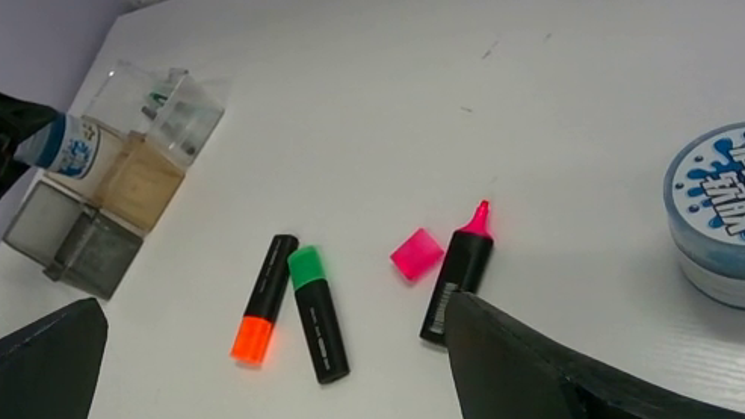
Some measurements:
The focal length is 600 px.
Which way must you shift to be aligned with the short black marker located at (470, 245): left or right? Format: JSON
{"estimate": "right"}
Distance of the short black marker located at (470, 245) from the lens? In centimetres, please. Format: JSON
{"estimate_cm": 37.2}
